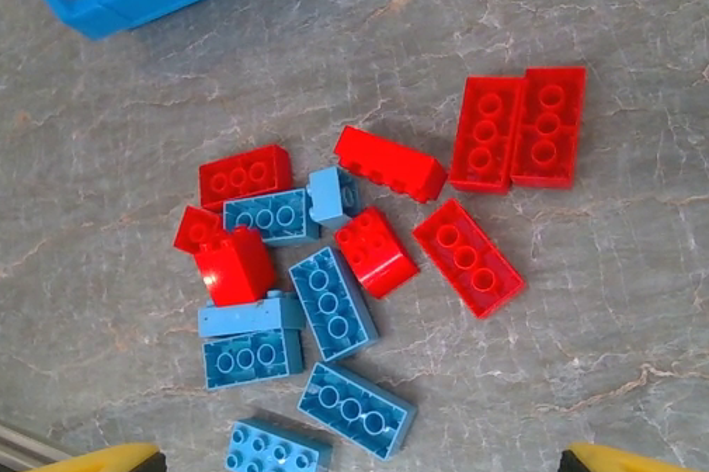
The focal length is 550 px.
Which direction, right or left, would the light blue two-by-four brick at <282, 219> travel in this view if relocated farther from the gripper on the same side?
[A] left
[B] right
A
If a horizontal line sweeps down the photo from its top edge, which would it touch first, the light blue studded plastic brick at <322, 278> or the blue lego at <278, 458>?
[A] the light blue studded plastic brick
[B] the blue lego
A
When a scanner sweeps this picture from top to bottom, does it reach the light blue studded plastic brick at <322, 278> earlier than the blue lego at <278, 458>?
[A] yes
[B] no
A
